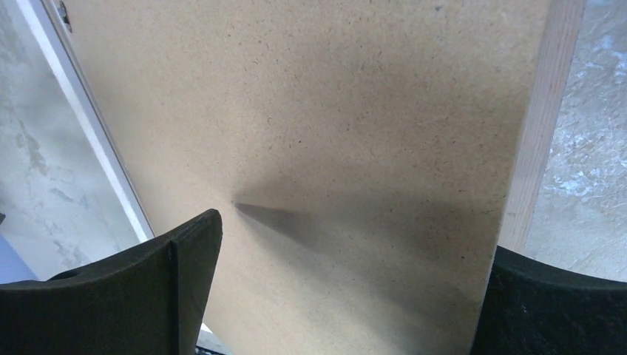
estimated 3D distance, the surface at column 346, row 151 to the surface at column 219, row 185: 7.8 centimeters.
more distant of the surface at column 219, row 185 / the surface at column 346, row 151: The surface at column 219, row 185.
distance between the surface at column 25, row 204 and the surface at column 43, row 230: 4.7 centimeters.
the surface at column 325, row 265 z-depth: 12.1 centimeters.
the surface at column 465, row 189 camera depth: 7.2 centimeters.
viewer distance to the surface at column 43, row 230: 47.3 centimeters.
